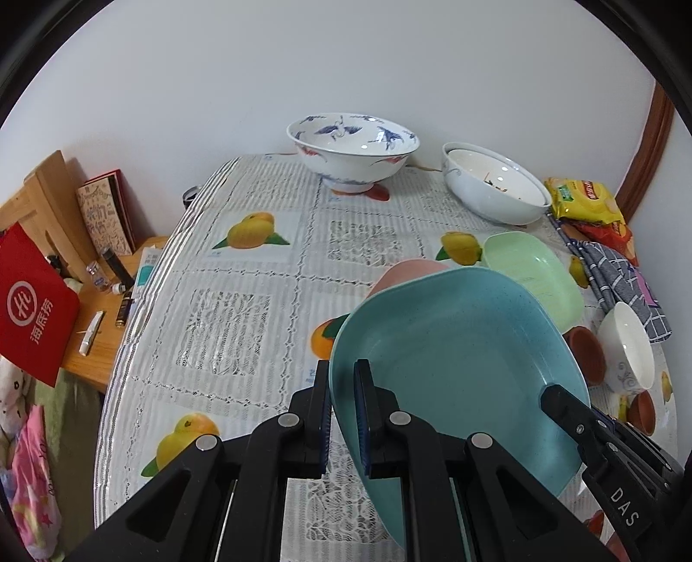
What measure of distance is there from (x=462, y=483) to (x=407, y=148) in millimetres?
376

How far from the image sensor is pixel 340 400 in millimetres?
117

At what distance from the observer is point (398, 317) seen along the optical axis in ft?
0.483

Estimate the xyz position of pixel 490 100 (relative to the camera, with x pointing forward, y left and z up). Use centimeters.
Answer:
(32.0, -26.8, 36.2)

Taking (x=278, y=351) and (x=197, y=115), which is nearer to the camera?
(x=278, y=351)

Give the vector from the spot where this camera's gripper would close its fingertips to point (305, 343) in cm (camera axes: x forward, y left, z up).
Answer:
(8.5, 3.0, 0.1)

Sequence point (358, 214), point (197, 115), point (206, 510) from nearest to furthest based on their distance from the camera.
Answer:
point (206, 510) < point (358, 214) < point (197, 115)

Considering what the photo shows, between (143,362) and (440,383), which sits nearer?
(440,383)

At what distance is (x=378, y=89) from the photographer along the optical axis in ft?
1.097

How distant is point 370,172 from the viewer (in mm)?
293

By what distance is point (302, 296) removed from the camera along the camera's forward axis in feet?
0.791

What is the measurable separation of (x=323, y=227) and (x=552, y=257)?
309mm

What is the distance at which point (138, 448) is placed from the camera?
143mm

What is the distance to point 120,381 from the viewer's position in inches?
6.79

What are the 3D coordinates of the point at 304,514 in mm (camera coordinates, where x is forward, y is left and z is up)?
(138, 25, -145)

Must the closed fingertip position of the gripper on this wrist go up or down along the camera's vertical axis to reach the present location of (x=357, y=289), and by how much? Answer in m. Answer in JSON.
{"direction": "up", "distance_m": 0.046}

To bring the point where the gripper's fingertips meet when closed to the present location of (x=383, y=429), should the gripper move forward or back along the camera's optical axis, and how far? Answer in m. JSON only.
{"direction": "back", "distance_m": 0.055}

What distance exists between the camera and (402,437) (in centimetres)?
7.2

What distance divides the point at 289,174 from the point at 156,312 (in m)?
0.277

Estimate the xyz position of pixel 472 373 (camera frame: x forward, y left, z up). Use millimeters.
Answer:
(143, -79, -43)

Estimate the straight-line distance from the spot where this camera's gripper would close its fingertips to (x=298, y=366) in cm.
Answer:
8.2

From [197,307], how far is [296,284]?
0.321 ft

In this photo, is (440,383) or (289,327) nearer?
(440,383)

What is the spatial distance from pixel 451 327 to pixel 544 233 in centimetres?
38.0

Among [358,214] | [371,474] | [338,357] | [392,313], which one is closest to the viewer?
[371,474]

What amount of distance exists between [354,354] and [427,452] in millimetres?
75

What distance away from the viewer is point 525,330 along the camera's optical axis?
0.145m
